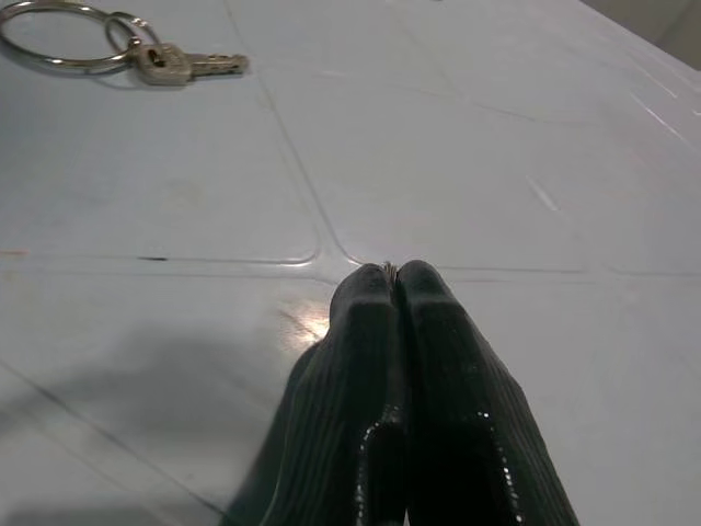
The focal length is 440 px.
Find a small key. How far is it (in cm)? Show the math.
Location: (164, 65)
Endpoints: (136, 64), (248, 64)
Apparent span = 248 − 136 = 112 px
Physical span ≈ 4.3 cm
Depth = focal length × physical span ÷ apparent span = 440 × 4.3 ÷ 112 = 16.9 cm
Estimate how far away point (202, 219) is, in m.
0.126
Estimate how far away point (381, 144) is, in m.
0.184
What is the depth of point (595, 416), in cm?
12.9
